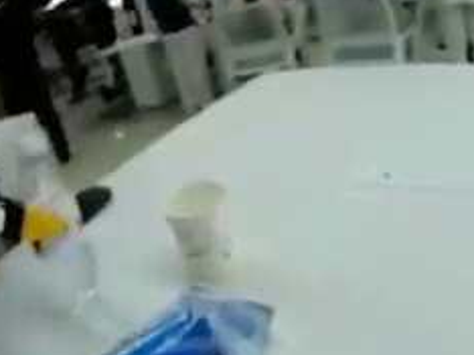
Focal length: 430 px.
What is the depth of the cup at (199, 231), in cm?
41.3
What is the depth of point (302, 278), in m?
0.40
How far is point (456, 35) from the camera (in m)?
2.23
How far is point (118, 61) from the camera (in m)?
4.07
